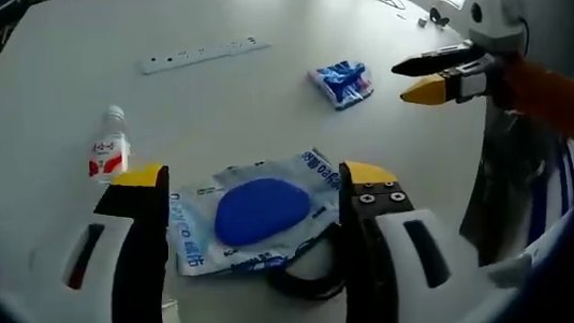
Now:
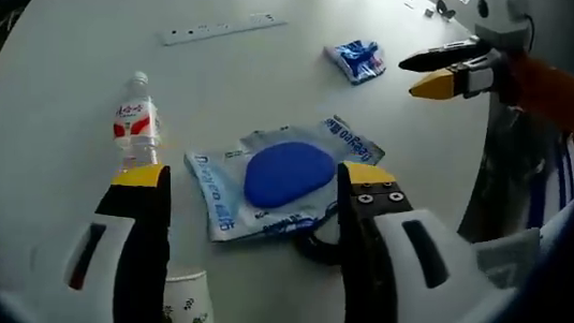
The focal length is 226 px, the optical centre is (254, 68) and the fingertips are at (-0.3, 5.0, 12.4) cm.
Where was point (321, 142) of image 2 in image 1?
[297, 178]
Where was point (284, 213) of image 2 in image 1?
[254, 251]
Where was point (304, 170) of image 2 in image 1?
[277, 207]
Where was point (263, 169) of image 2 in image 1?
[235, 206]
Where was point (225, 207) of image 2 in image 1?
[195, 244]
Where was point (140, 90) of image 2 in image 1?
[114, 126]
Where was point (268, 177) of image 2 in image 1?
[240, 214]
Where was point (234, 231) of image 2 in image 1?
[202, 267]
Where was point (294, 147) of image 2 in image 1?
[268, 183]
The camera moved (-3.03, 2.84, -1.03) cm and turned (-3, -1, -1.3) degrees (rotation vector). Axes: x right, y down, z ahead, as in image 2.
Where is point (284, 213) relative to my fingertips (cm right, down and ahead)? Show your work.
Same point in image 1: (254, 251)
Lens distortion: too large to triangulate
Depth ≈ 18.4 cm
Right of the camera ≈ 2.9 cm
Down from the camera ≈ 13.9 cm
Offset = (right, down, depth) − fingertips = (2.9, 13.9, 18.4) − (-0.3, 5.0, 12.4) = (3.2, 8.9, 6.0) cm
Between the fingers? no
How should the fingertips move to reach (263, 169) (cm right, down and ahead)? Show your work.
Same point in image 1: (235, 206)
Lens distortion: too large to triangulate
Depth ≈ 22.7 cm
Right of the camera ≈ 1.0 cm
Down from the camera ≈ 10.9 cm
Offset = (right, down, depth) − fingertips = (1.0, 10.9, 22.7) − (-0.3, 5.0, 12.4) = (1.3, 5.9, 10.3) cm
Between the fingers? no
